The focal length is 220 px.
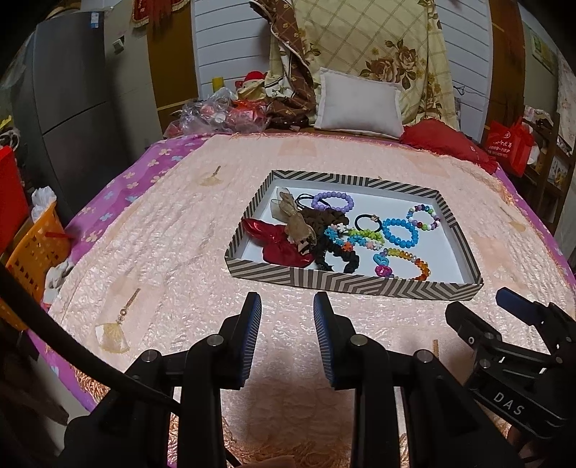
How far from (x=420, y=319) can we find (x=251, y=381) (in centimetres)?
19.7

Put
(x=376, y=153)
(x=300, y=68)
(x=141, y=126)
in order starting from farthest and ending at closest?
1. (x=141, y=126)
2. (x=300, y=68)
3. (x=376, y=153)

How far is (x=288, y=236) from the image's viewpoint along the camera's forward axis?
0.916 ft

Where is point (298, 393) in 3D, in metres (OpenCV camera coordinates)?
(0.009, 0.140, 0.169)

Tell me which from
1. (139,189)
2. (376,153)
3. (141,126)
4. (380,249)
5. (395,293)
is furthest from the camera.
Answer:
(141,126)

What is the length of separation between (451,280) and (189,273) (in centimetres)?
36.4

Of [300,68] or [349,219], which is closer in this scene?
[349,219]

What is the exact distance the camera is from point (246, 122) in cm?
81.6

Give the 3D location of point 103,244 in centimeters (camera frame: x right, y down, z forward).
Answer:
(-35.5, 0.5, 31.6)

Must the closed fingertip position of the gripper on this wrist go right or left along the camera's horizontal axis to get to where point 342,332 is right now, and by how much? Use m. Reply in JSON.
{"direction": "right", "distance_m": 0.022}

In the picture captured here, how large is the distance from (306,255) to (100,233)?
0.455 meters

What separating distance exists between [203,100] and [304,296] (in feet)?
3.461

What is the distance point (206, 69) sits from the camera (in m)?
0.923

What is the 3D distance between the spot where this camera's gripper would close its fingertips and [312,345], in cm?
10.6

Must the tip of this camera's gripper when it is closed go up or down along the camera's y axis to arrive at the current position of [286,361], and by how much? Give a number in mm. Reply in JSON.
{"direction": "down", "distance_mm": 82}

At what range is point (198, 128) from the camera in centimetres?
77.2

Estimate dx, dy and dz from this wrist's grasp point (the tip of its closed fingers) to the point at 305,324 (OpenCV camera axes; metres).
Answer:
(0.019, 0.054, 0.092)

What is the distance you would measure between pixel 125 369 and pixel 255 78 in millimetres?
1221

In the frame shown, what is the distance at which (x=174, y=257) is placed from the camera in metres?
0.300

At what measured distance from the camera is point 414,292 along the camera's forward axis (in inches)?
8.78

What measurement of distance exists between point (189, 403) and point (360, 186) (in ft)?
1.330

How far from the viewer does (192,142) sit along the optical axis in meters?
0.707

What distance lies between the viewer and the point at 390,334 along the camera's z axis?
20.6 cm

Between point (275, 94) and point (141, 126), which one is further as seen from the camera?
point (141, 126)

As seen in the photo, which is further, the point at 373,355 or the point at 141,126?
the point at 141,126

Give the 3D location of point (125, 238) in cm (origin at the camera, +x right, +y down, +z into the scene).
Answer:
(-30.5, -0.5, 33.3)

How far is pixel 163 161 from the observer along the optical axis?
581 mm
